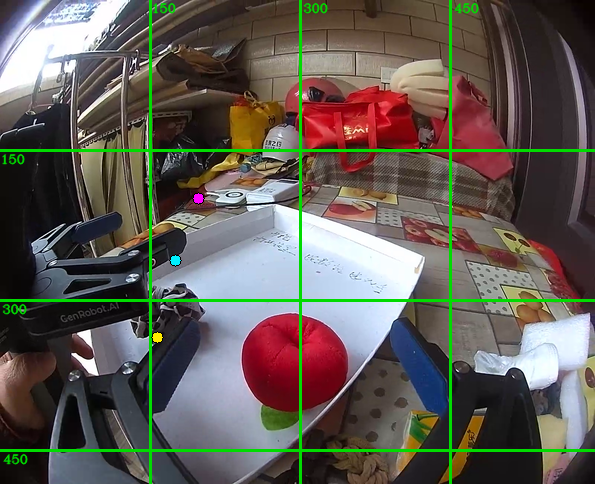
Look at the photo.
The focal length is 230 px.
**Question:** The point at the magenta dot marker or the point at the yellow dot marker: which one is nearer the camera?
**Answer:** The point at the yellow dot marker

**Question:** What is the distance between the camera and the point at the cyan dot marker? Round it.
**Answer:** About 27 centimeters

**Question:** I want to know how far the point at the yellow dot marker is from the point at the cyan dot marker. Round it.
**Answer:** About 13 centimeters

